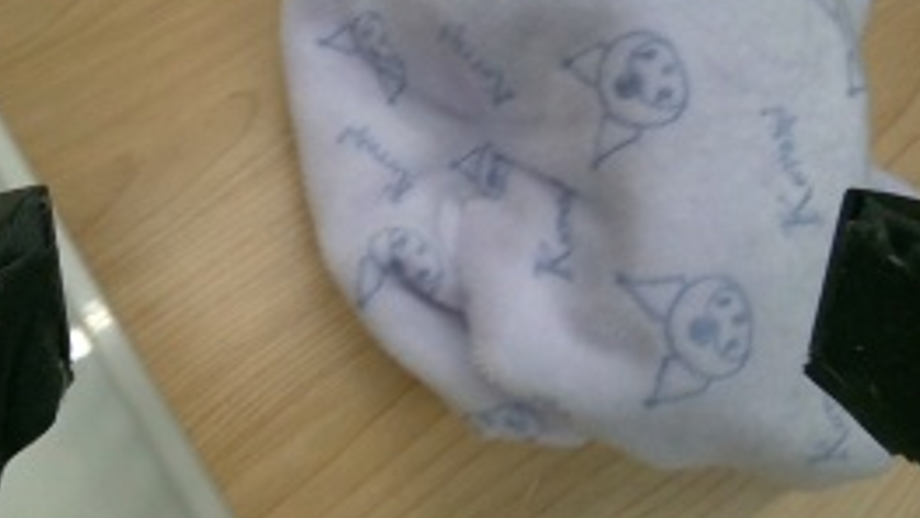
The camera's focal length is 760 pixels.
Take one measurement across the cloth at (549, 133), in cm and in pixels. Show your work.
Physical size ≈ 13.6 cm
Edge pixels: (295, 133), (865, 133)
Size in the image = 865 − 295 = 570 px
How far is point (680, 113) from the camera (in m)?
0.16
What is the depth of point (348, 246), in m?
0.19
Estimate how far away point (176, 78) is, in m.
0.23
